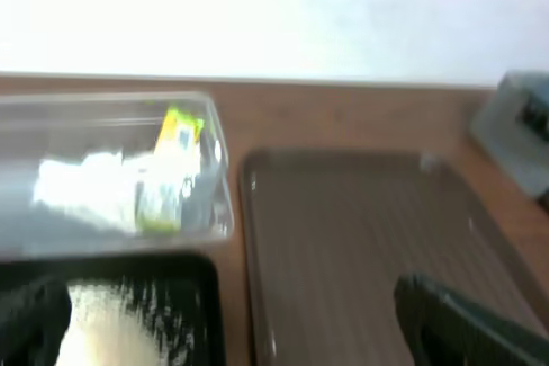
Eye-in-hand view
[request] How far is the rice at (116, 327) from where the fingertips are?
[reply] approximately 10.5 in
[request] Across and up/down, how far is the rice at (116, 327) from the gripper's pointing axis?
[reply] 3.9 in to the left / 7.7 in down
